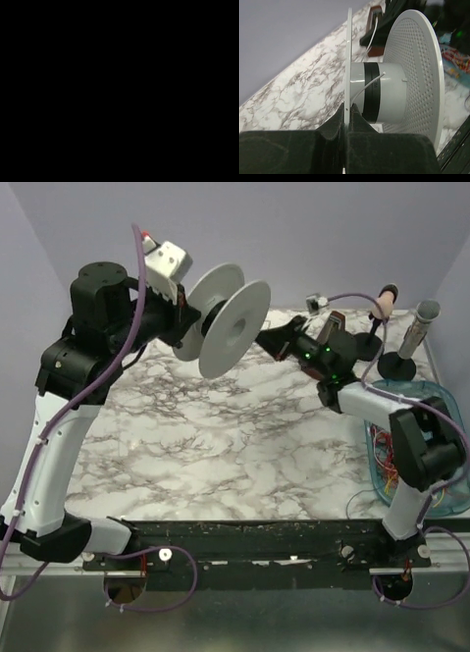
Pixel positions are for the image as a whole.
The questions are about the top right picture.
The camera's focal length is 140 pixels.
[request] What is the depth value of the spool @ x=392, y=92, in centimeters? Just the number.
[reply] 14.7
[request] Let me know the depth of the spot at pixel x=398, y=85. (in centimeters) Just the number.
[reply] 14.7
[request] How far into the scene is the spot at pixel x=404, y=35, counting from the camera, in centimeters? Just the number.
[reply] 15.4
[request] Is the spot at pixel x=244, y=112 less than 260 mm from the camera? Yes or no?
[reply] No.
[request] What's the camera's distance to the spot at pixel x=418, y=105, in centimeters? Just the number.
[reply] 12.5
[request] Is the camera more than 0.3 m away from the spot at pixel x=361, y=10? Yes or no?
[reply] Yes.
